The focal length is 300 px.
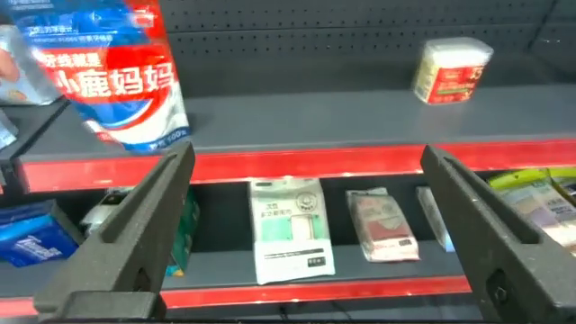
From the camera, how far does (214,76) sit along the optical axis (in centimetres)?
54.4

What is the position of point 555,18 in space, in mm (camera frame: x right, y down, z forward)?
(524, -292, 574)

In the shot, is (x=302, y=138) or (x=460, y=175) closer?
(x=460, y=175)

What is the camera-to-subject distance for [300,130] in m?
0.408

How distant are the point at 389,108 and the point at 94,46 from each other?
0.381 meters

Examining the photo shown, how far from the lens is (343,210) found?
794mm

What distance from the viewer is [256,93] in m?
0.492

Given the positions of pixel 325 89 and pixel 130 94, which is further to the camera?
pixel 325 89

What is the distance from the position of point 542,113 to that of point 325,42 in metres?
0.374

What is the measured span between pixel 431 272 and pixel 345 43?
0.539 metres

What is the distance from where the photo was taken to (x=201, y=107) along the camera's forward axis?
1.516ft

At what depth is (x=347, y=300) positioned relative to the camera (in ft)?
3.245

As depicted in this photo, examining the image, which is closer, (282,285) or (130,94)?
(130,94)

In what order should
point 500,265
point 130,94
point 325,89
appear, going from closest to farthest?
point 500,265 < point 130,94 < point 325,89

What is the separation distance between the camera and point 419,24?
57.2 cm

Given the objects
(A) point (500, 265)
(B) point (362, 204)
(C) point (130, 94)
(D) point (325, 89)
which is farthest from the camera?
(B) point (362, 204)

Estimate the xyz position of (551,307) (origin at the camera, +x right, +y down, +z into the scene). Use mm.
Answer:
(61, 32, 68)

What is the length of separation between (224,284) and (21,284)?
0.489 metres

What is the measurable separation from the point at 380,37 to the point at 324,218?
0.405 meters

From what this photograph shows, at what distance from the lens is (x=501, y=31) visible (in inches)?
22.96

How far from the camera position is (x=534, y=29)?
1.919ft

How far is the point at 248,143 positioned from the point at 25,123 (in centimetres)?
34.4

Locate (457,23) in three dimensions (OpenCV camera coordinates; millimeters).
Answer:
(334, -282, 572)
